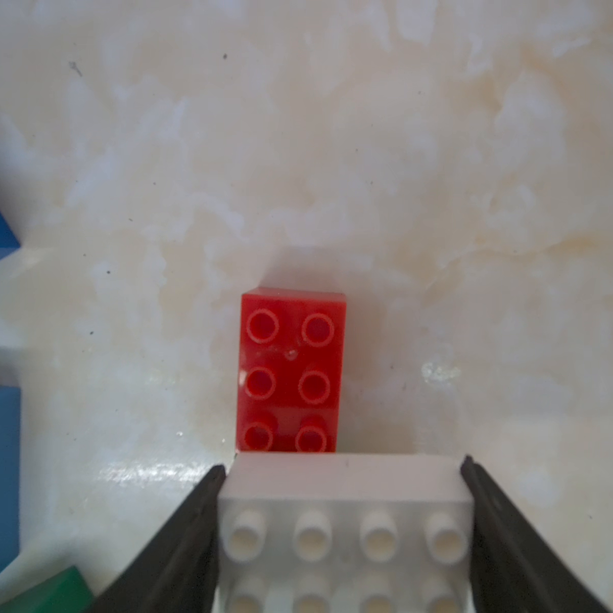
The axial distance from the jaws to the red brick @ (x=291, y=371) is 1.9 cm.
The straight-line distance between the gripper tips and the white brick @ (x=344, y=510) is 2.3 cm.
The lateral shift required before the jaws line up with the red brick @ (x=291, y=371) is 1.6 cm left.
To line up on the red brick @ (x=291, y=371), the camera view shows the gripper should go up.
